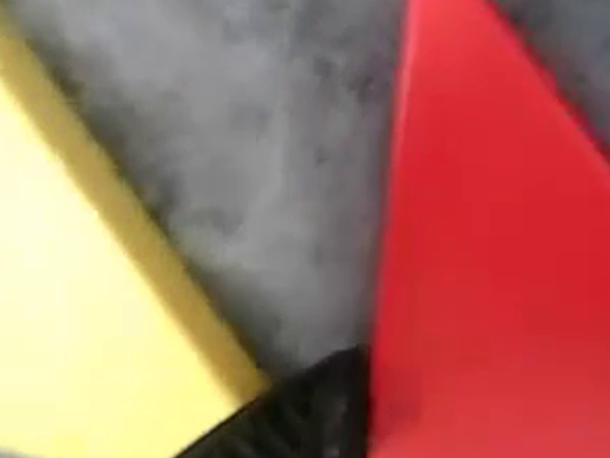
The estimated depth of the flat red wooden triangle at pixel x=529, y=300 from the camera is 10.8 centimetres.
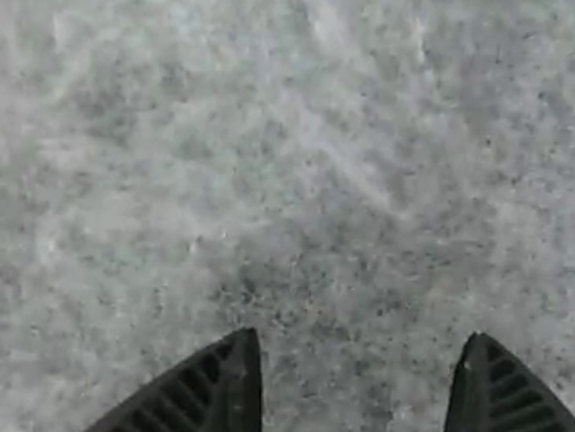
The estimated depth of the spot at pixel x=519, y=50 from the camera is 14.6 centimetres.
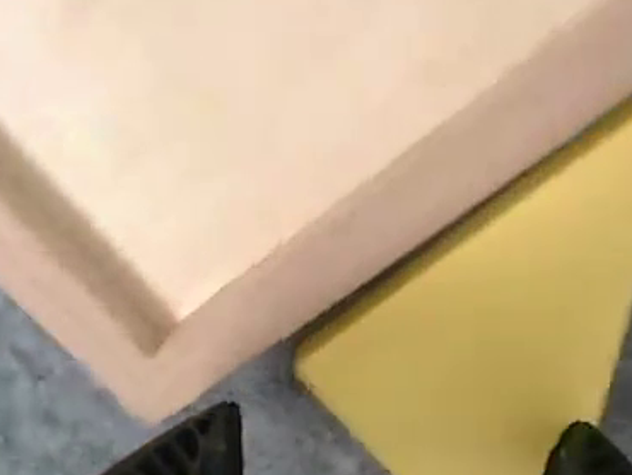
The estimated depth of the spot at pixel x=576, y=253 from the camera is 11.2 centimetres.
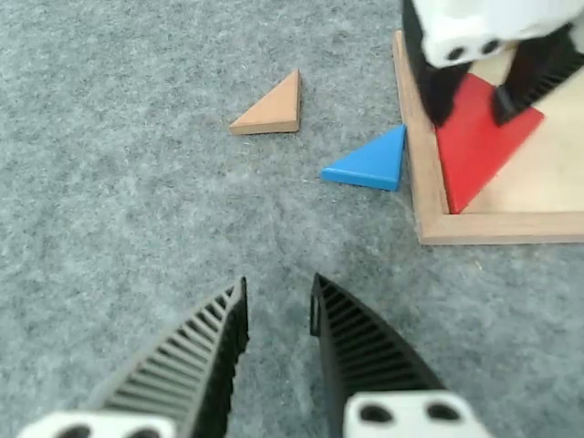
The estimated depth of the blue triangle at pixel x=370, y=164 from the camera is 18.7 centimetres.
